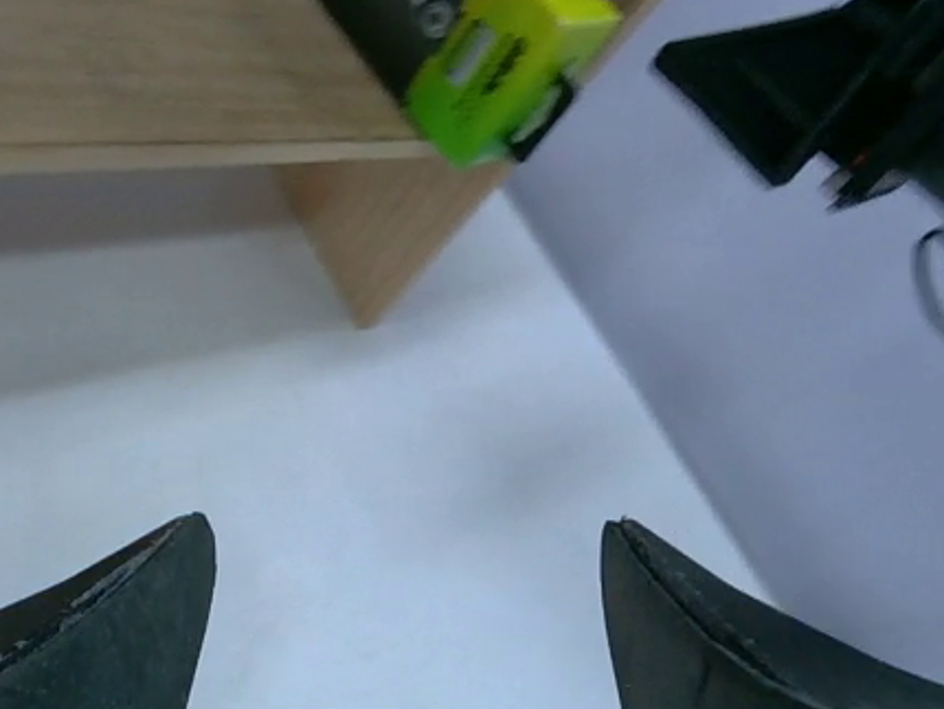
Q: Which way to the black-and-lime box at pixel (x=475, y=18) from the tool tip, left or right?
(a) left
(b) right
A: (b) right
Q: How far must I push the gripper forward so the fingertips line up with the black-and-lime box?
(a) 33.8 cm
(b) 47.4 cm
(c) 24.1 cm
A: (a) 33.8 cm
